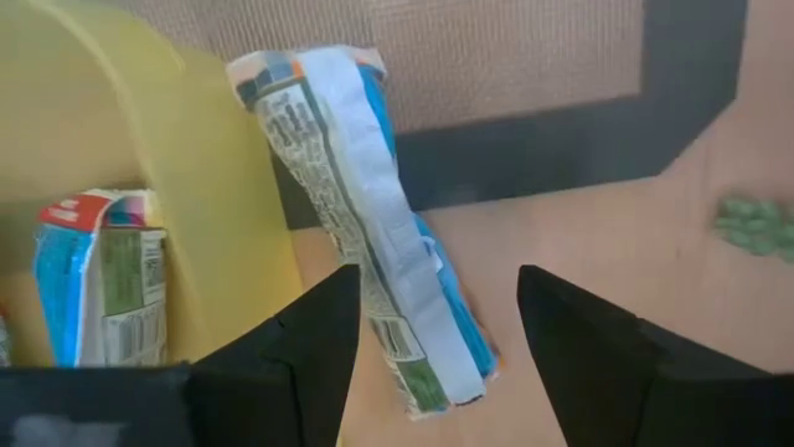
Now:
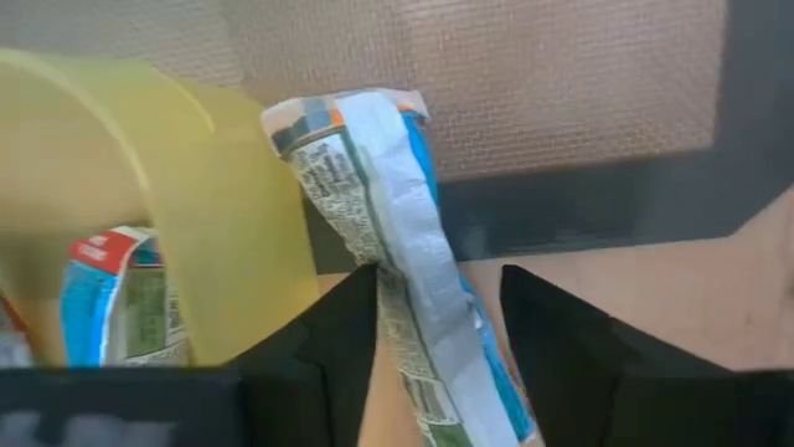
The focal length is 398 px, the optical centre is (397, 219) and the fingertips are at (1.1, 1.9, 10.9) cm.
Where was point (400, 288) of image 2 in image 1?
[359, 231]
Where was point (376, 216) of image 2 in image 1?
[334, 162]
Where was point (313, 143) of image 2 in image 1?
[275, 93]
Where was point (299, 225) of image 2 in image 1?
[269, 175]
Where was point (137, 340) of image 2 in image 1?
[114, 299]
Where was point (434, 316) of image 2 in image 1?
[393, 255]
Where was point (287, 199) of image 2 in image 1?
[255, 149]
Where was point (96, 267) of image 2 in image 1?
[69, 227]
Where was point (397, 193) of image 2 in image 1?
[354, 139]
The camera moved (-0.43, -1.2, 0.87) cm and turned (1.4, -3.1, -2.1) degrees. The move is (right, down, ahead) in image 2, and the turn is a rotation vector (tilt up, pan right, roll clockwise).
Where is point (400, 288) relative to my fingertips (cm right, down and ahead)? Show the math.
Same point in image 1: (359, 231)
Lens distortion: small
With the camera's turn undone = (359, 231) rotated by (-1.4, 3.1, 2.1) degrees = (380, 240)
Parallax in y = 240 − 288 = -48 px
Pixels from centre = 240 − 219 = 21 px
Depth = (focal length × move down − pixels from centre × move ahead) / parallax = (398 × (-1.2) − 21 × 0.87) / (-48) = (-477.6 − 18.27) / (-48) = -495.87 / (-48) = 10.3 cm
Right of the camera = (x − centre x) × depth / focal length = (400 − 397) × 10.3 / 398 = 0.1 cm
Down from the camera = (y − centre y) × depth / focal length = (288 − 219) × 10.3 / 398 = 1.8 cm
Offset = (right, down, depth) − fingertips = (0.1, 1.8, 10.3) − (1.1, 1.9, 10.9) = (-1.0, -0.1, -0.6) cm
Between the fingers? yes
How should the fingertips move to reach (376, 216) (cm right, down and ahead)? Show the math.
Same point in image 1: (334, 162)
Lens distortion: small
With the camera's turn undone = (334, 162) rotated by (-1.4, 3.1, 2.1) degrees = (358, 170)
Parallax in y = 170 − 216 = -46 px
Pixels from centre = 170 − 219 = -49 px
Depth = (focal length × move down − pixels from centre × move ahead) / parallax = (398 × (-1.2) − (-49) × 0.87) / (-46) = (-477.6 − (-42.63)) / (-46) = -434.97 / (-46) = 9.5 cm
Right of the camera = (x − centre x) × depth / focal length = (376 − 397) × 9.5 / 398 = -0.5 cm
Down from the camera = (y − centre y) × depth / focal length = (216 − 219) × 9.5 / 398 = -0.1 cm
Offset = (right, down, depth) − fingertips = (-0.5, -0.1, 9.5) − (1.1, 1.9, 10.9) = (-1.6, -2.0, -1.4) cm
Between the fingers? no
